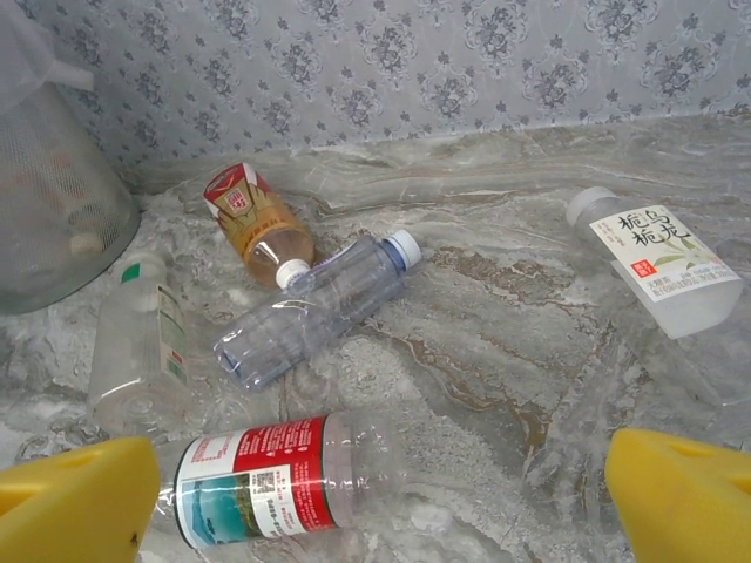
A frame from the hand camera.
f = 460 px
In the tool frame, what's the up/down move from the current aim to the plastic bottle at pixel (313, 474)? Answer in mm. Answer in a sentence.
The gripper-frame vertical offset from the gripper line to the plastic bottle at pixel (313, 474) comes out to 130 millimeters down.

Left or right of the claw is the plastic bottle at pixel (313, 474)? Answer in a sentence.
Aligning the TCP with the plastic bottle at pixel (313, 474) requires a shift to the left.

Along the approach axis, how far is the plastic bottle at pixel (313, 474) ahead of the jaws? Answer in mm. Answer in a sentence.
The gripper's remaining advance to be level with the plastic bottle at pixel (313, 474) is 112 millimeters.

